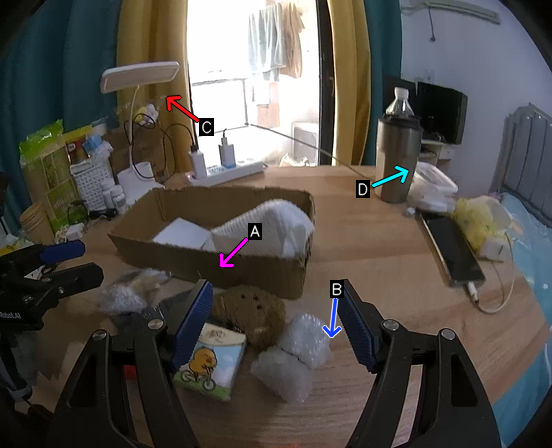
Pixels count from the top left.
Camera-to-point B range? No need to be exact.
Approx. 15cm.
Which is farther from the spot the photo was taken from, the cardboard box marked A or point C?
Point C.
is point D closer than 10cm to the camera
No.
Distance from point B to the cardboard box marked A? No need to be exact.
Approx. 12cm.
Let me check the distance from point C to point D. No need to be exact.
Approx. 65cm.
